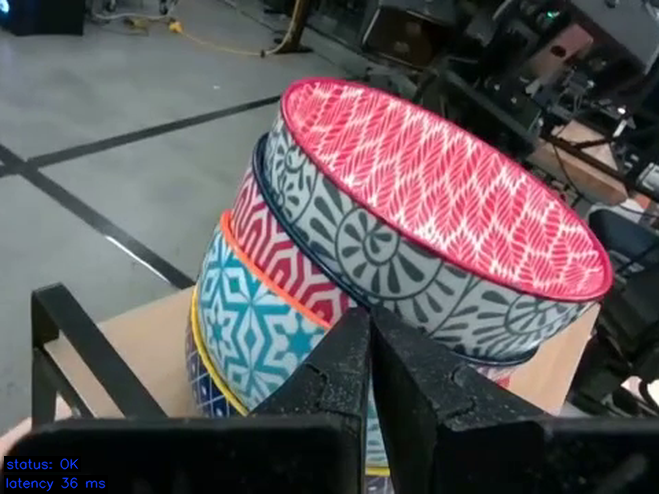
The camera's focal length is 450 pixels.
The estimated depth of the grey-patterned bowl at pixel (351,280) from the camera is 0.4 feet.
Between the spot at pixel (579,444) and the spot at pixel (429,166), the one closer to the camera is the spot at pixel (579,444).
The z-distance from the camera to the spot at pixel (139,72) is 9.4 feet.
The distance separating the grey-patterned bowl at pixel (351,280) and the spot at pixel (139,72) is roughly 10.6 feet.
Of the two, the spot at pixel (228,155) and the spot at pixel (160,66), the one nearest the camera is the spot at pixel (228,155).
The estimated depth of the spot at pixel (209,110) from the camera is 9.2 feet.
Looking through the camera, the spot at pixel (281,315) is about 0.4 feet away.
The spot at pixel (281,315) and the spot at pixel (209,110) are 9.6 feet apart.
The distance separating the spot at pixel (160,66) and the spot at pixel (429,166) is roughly 11.1 feet.
